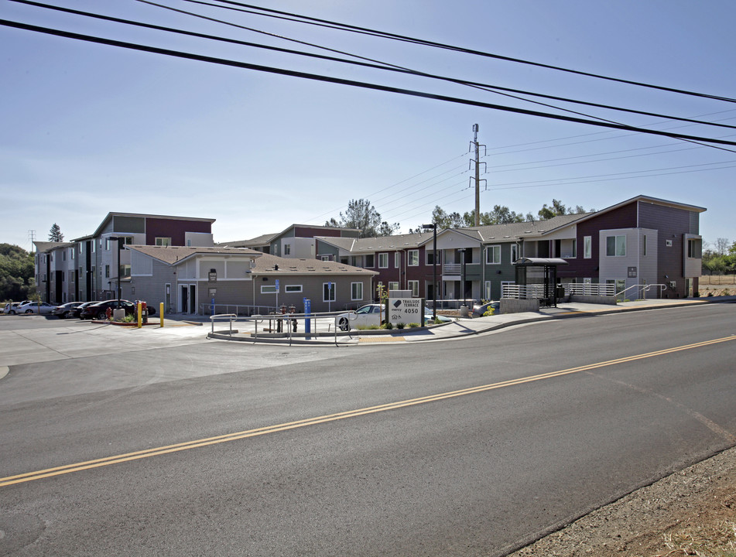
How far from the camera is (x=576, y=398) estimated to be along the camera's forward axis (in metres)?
9.41

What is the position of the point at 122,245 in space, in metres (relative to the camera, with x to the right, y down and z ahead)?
(-26.98, -3.62, 56.31)

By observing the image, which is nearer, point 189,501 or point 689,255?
point 189,501

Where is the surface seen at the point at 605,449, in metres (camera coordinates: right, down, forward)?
(3.19, 2.30, 6.87)

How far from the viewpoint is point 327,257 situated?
63.8 meters

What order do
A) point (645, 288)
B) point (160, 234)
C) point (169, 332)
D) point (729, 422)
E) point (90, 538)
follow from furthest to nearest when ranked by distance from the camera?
point (160, 234) > point (645, 288) > point (169, 332) > point (729, 422) > point (90, 538)

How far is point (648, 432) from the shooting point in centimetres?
756

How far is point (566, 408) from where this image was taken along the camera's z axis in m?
8.76

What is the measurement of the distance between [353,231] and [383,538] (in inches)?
2890

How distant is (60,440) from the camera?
7.71 metres

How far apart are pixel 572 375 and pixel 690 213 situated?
40.0m

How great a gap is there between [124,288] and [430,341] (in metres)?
41.1

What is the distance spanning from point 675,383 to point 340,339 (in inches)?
501

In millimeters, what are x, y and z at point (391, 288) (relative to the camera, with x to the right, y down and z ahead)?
(2651, 1155, 56594)

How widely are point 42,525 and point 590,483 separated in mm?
5781

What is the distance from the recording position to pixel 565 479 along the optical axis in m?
5.95

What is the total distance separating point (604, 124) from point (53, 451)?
463 inches

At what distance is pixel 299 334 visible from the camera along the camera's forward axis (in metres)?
22.2

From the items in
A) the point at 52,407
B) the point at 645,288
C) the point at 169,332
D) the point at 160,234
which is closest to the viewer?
the point at 52,407

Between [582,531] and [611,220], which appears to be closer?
[582,531]

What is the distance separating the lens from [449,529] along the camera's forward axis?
4.85 metres

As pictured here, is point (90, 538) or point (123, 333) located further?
point (123, 333)

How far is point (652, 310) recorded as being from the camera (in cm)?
2869
